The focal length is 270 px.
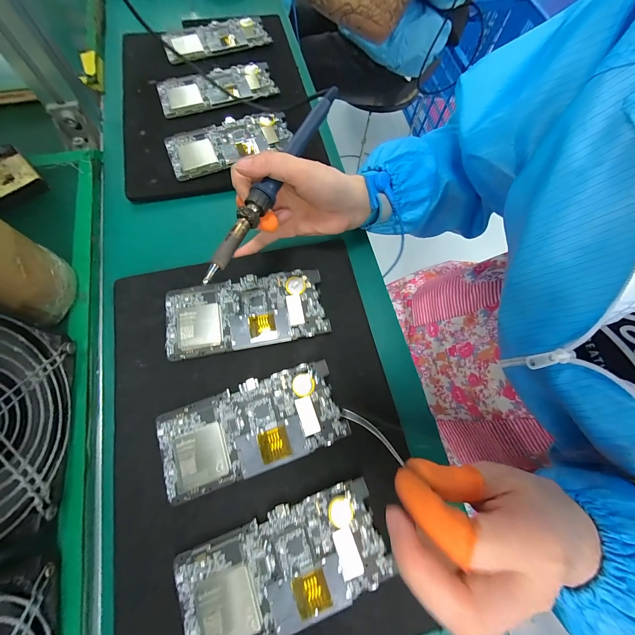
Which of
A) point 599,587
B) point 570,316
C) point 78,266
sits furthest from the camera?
point 78,266

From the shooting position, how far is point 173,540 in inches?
8.41

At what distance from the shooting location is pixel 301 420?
9.46 inches

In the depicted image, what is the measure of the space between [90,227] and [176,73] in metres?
0.259

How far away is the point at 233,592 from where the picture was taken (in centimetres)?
20.1

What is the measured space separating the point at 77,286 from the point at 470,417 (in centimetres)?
45.1

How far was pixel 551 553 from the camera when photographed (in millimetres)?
124

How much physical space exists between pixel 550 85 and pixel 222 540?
0.423m

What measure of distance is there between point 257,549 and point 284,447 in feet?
0.241

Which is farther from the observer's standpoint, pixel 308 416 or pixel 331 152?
pixel 331 152

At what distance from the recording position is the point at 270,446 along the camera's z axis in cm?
23.2

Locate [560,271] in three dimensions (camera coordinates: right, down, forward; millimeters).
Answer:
(187, -35, 212)

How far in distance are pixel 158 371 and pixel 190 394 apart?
39mm

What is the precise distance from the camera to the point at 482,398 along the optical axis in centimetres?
31.6

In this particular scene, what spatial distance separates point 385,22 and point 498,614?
862 mm

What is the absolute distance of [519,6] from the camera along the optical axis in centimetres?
111.0

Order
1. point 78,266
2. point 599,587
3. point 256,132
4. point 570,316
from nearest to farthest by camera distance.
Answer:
point 599,587
point 570,316
point 78,266
point 256,132

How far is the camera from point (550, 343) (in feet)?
0.689

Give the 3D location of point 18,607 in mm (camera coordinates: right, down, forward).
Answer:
(-179, 174, 165)

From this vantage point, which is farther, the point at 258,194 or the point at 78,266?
the point at 78,266

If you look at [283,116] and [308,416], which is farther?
[283,116]

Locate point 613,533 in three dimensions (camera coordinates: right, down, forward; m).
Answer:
(0.176, 0.129, 0.164)

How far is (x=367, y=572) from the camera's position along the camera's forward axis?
209mm
